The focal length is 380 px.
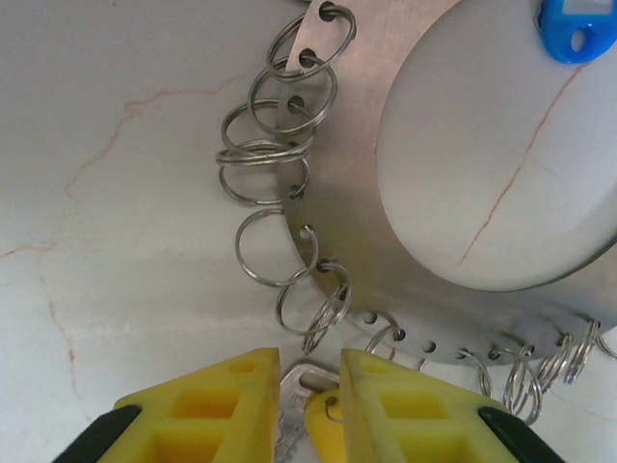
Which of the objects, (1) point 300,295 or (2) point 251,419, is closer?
(2) point 251,419

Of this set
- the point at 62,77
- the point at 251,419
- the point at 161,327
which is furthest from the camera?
the point at 161,327

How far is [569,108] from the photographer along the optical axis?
4.19 inches

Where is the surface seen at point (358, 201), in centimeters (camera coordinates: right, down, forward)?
(1.4, -0.9, 10.7)

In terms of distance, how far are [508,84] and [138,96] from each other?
0.325 feet

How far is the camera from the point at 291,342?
0.391ft

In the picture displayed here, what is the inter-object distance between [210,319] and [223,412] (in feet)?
0.144

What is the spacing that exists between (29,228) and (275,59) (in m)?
0.081

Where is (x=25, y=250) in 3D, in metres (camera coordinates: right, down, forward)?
(-0.078, 0.005, 0.104)

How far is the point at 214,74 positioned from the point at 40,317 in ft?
0.282

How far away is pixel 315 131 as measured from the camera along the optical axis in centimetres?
10.1

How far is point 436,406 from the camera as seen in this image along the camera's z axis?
7.0cm

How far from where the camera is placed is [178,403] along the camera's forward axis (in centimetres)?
6.7

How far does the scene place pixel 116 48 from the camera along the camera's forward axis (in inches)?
3.66

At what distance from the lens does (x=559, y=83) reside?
0.104 metres

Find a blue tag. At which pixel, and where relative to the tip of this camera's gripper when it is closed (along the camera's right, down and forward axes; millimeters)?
[576,30], offset (69, -86, 4)

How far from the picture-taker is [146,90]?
9.6 centimetres
